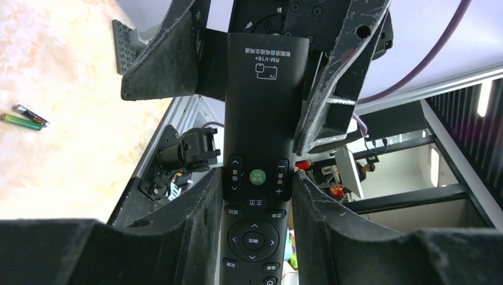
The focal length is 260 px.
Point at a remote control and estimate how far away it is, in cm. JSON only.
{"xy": [266, 63], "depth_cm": 12.3}
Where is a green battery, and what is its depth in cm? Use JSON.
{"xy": [8, 118], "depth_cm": 33.5}
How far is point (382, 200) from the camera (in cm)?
428.3
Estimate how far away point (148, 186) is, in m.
0.53
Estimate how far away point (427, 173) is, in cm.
430.6
